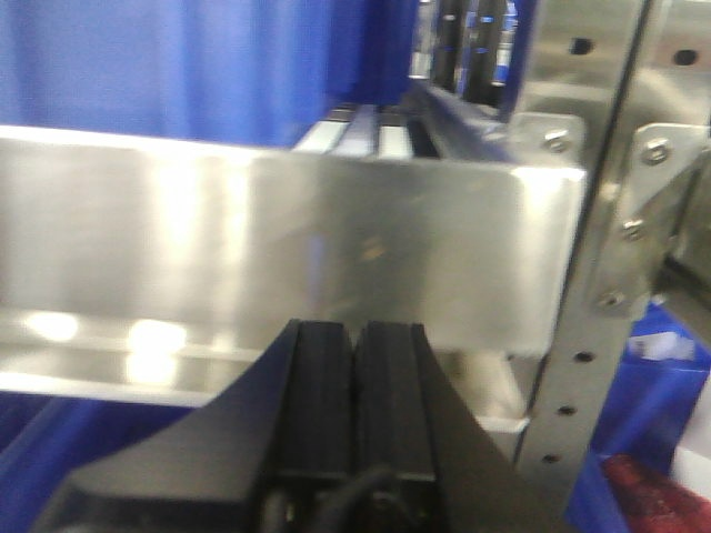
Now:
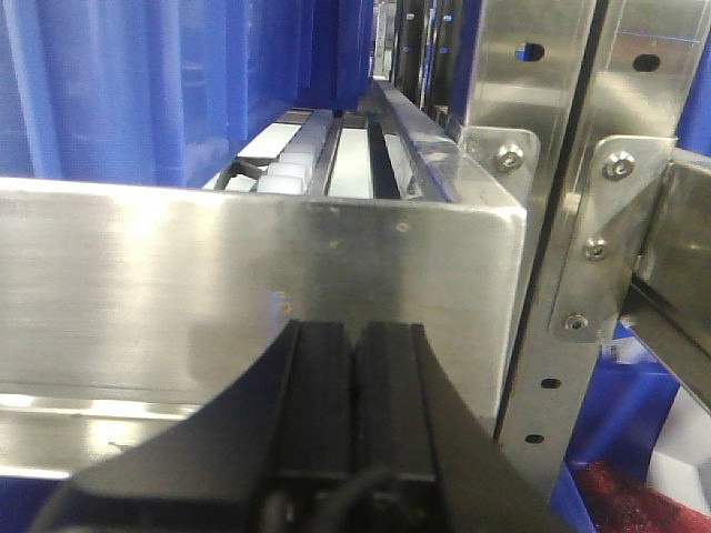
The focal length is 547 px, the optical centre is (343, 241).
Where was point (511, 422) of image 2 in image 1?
[545, 394]
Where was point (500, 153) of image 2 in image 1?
[549, 137]
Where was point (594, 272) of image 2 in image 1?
[630, 251]
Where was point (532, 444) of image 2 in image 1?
[564, 416]
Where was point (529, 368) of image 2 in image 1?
[564, 341]
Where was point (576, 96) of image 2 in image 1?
[619, 87]
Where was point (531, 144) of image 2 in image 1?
[578, 129]
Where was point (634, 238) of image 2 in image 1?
[669, 219]
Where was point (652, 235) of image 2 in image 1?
[685, 218]
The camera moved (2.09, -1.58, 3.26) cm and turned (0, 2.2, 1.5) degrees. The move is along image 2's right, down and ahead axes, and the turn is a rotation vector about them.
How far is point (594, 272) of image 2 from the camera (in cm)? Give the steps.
In image 1: (630, 251)
Lens distortion: small
Corrected for the turn = (630, 251) rotated by (0, -2.2, -1.5) degrees = (604, 244)
Disparity in y = 244 − 272 = -28 px
Pixels from centre = 244 − 241 = 3 px
Depth = (focal length × move down − pixels from centre × move ahead) / disparity = (547 × (-1.58) − 3 × 3.26) / (-28) = (-864.26 − 9.78) / (-28) = -874.04 / (-28) = 31.2 cm
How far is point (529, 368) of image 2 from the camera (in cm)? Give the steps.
In image 1: (564, 341)
Lens distortion: small
Corrected for the turn = (564, 341) rotated by (0, -2.2, -1.5) degrees = (542, 334)
Disparity in y = 334 − 368 = -34 px
Pixels from centre = 334 − 241 = 93 px
Depth = (focal length × move down − pixels from centre × move ahead) / disparity = (547 × (-1.58) − 93 × 3.26) / (-34) = (-864.26 − 303.18) / (-34) = -1167.44 / (-34) = 34.3 cm
